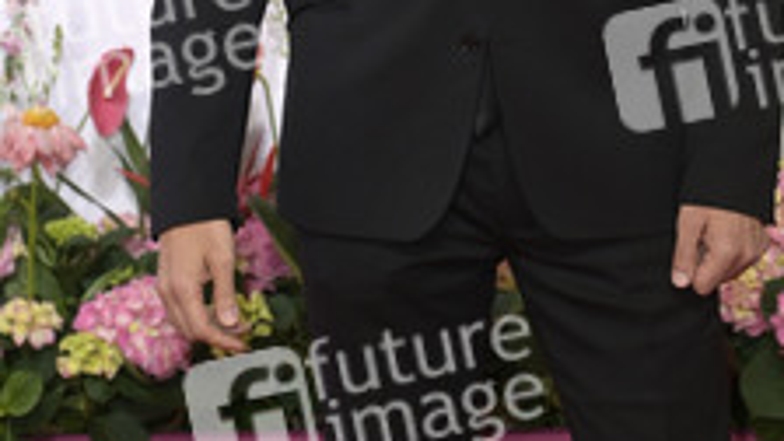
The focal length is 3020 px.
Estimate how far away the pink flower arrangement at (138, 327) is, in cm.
320.0
